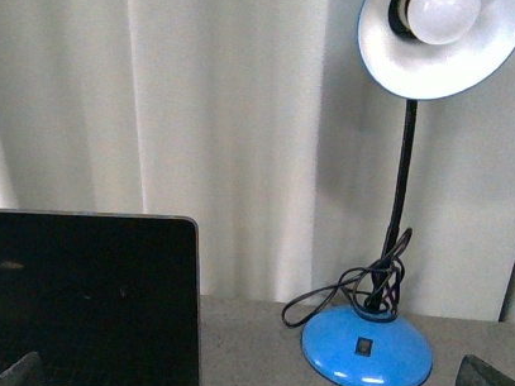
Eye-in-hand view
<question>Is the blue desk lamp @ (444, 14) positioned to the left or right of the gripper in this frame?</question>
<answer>right</answer>
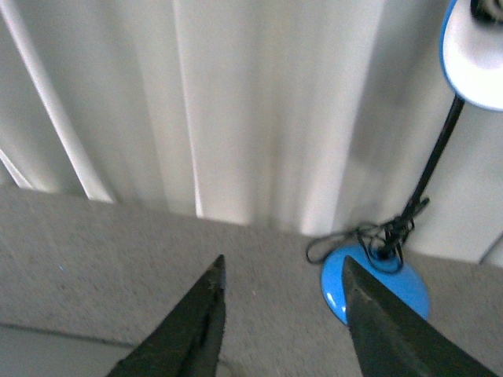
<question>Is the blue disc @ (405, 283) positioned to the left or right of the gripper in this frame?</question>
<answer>right</answer>
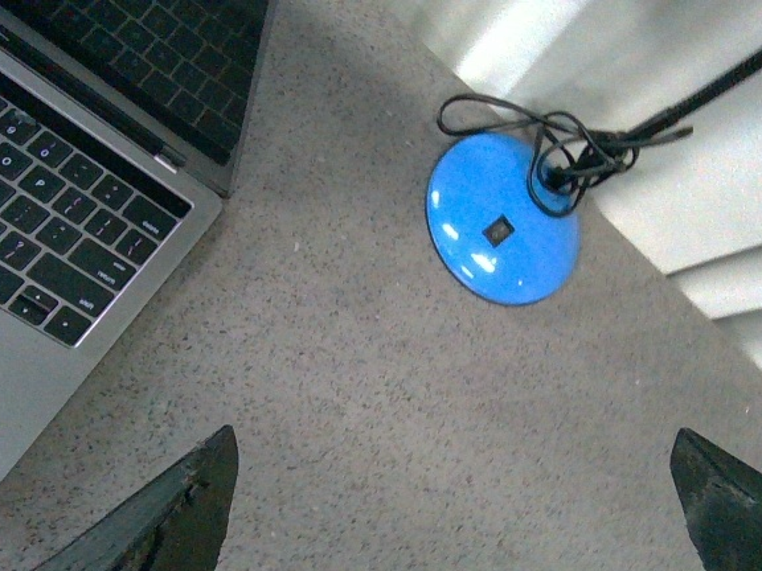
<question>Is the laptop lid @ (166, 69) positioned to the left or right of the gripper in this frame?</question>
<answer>left</answer>
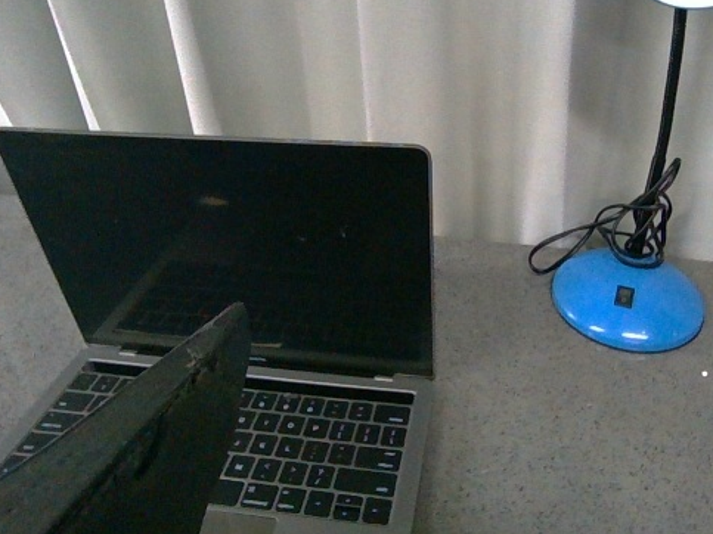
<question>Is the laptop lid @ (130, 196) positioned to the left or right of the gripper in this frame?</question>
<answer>left</answer>
